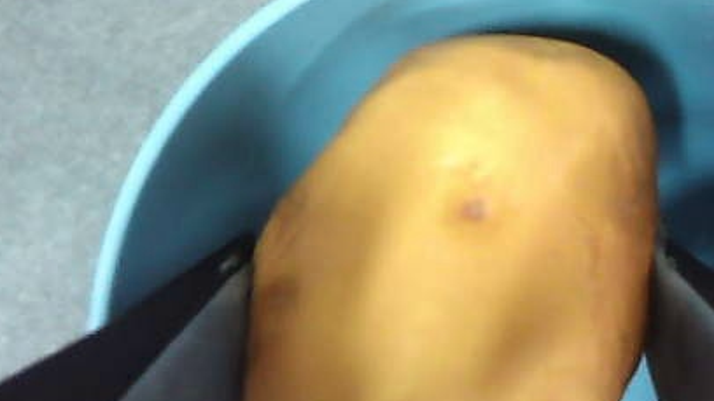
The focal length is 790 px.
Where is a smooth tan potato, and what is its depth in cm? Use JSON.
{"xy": [454, 275], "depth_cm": 9.8}
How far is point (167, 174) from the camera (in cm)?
11.9
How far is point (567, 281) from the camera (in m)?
0.10
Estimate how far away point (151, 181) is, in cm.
11.7
